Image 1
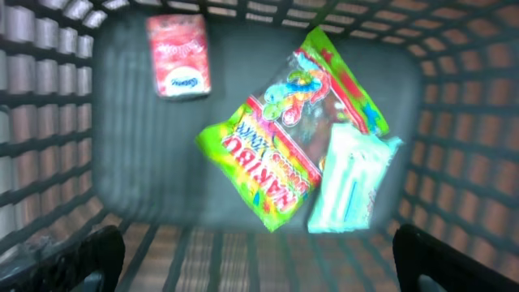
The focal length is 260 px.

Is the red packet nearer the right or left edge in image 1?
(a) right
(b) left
b

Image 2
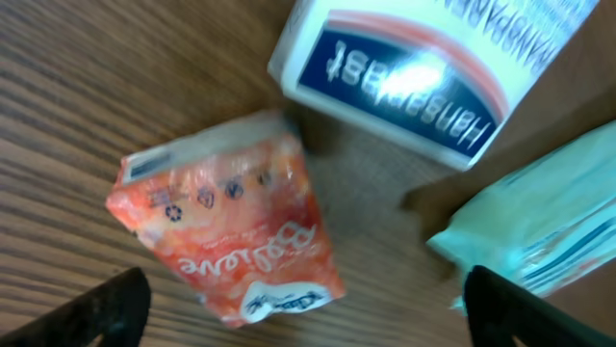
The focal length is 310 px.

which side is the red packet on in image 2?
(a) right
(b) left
b

